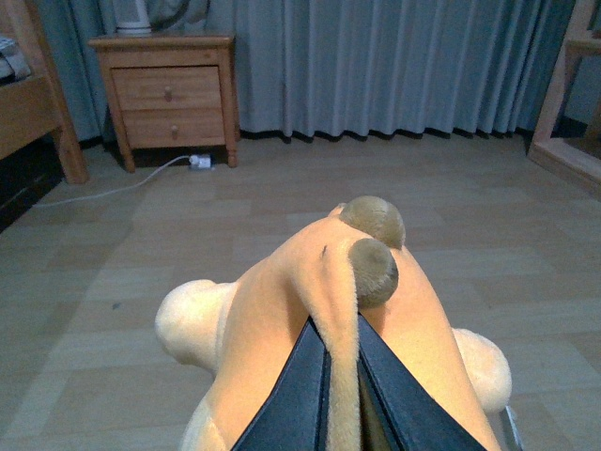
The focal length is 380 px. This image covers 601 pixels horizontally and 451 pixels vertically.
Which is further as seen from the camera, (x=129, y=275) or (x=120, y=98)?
(x=120, y=98)

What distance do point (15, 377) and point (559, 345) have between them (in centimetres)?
111.2

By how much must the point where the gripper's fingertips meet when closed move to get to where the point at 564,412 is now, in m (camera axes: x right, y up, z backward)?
(0.461, -0.303, -0.554)

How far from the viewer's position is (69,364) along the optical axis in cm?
75.0

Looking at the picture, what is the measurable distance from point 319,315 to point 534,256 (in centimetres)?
114.7

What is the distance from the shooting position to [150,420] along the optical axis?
651 millimetres

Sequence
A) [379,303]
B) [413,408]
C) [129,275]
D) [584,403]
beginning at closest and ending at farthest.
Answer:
1. [413,408]
2. [379,303]
3. [584,403]
4. [129,275]

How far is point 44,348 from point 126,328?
0.167m

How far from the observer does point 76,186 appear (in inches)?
55.23

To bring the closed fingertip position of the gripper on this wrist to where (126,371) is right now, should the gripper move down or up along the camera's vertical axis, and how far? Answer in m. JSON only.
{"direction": "down", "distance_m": 0.258}

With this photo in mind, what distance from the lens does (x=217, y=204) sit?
126.6 cm

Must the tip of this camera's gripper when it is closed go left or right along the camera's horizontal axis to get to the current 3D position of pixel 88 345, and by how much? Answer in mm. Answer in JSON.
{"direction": "left", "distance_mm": 457}

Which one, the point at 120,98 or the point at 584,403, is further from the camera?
the point at 120,98

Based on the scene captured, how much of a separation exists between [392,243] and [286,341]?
0.051m

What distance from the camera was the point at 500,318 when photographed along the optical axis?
849 mm

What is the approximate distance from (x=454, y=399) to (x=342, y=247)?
0.055m

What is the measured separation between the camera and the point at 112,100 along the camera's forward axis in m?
1.364

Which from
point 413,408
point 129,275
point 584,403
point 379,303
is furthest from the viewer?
point 129,275

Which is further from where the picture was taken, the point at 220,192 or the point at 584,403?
the point at 220,192

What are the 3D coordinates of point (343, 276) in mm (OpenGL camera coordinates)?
(10, -11, -84)

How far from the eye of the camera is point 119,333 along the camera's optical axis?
2.681 ft

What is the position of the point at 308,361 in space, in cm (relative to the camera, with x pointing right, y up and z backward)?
(0.2, -2.6, -7.3)

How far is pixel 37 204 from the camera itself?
4.251ft

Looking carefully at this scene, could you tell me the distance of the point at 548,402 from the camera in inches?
26.47

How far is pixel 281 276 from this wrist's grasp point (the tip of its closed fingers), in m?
0.020

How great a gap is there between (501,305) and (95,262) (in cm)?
106.2

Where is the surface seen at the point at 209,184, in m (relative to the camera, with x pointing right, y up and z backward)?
(-0.335, 0.166, -1.388)
